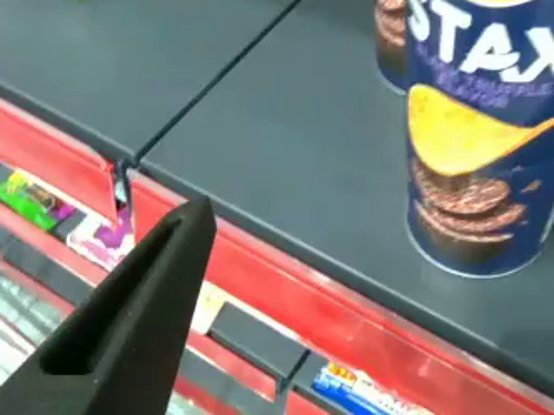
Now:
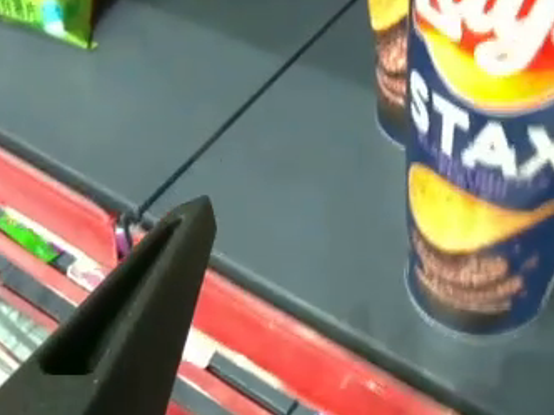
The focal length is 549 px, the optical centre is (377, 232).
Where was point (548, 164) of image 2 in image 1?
[549, 67]
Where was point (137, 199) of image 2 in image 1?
[135, 145]
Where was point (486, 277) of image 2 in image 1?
[487, 204]
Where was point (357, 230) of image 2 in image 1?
[359, 174]
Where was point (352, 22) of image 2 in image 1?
out of view
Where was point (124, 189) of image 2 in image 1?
[121, 135]
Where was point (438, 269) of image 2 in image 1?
[438, 199]
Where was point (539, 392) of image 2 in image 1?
[541, 327]
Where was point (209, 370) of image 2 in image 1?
[212, 338]
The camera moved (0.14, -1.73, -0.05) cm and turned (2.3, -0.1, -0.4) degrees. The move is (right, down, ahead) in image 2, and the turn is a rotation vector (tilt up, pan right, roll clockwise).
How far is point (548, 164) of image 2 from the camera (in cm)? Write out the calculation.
Match in image 1: (549, 67)
Lens distortion: small
Without the rotation = (549, 67) rotated by (-2.3, 0.1, 0.4) degrees = (549, 92)
Shift in y = 92 - 164 = -72 px
Pixels from centre = 92 - 232 = -140 px
Depth = (focal length * move down - pixels from centre * move ahead) / shift = (549 * (-1.73) - (-140) * (-0.05)) / (-72) = (-949.77 - 7) / (-72) = -956.77 / (-72) = 13.3 cm
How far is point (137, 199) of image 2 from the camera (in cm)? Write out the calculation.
Match in image 1: (135, 145)
Lens distortion: small
Without the rotation = (135, 145) rotated by (-2.3, 0.1, 0.4) degrees = (138, 166)
Shift in y = 166 - 199 = -33 px
Pixels from centre = 166 - 232 = -66 px
Depth = (focal length * move down - pixels from centre * move ahead) / shift = (549 * (-1.73) - (-66) * (-0.05)) / (-33) = (-949.77 - 3.3) / (-33) = -953.07 / (-33) = 28.9 cm
